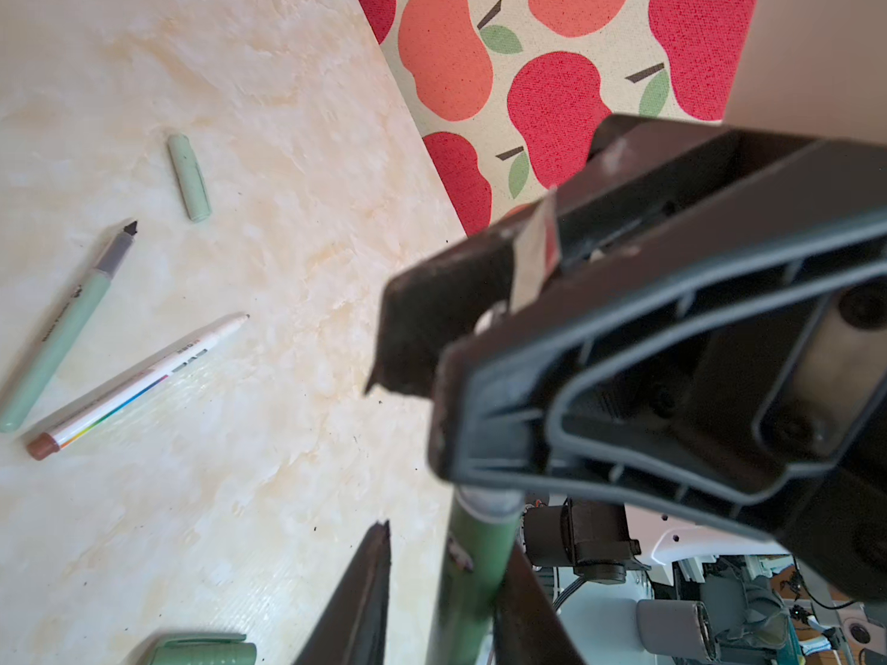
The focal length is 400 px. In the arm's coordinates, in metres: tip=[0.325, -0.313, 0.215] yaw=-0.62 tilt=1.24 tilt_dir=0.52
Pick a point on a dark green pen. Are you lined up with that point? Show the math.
Dark green pen: at (468, 582)
Spot straight below the gripper: (436, 543)
Offset right in the image ≈ -0.014 m, ignoring height (the point only appears right of the landing spot because of the viewpoint)
Offset up in the image ≈ -0.008 m
Image right, in the arm's axes = (cos(yaw), sin(yaw)) = (cos(-0.62), sin(-0.62)) = (0.814, -0.581)
Image up, in the arm's axes = (-sin(yaw), cos(yaw)) = (0.581, 0.814)
Move = offset right × image right + offset up × image up = -0.014 × (0.814, -0.581) + (-0.008) × (0.581, 0.814) = (-0.016, 0.002) m
New position = tip + move = (0.325, -0.313) + (-0.016, 0.002) = (0.309, -0.311) m
Distance to move = √((-0.016)² + 0.002²) = 0.016 m
Lined up (within 0.02 m)? 0.016 < 0.02, so yes
